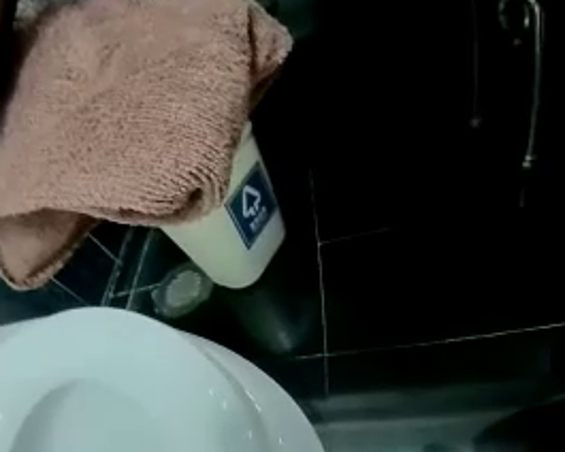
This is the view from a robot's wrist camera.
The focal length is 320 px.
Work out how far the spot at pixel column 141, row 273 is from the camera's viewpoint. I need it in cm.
97.3
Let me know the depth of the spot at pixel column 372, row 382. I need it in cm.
53.7
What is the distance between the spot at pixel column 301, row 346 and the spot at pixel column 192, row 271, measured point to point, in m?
0.411
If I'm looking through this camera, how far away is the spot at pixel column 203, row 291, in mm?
827
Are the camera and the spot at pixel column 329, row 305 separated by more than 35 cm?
Yes.
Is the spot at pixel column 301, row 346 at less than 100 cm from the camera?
Yes.
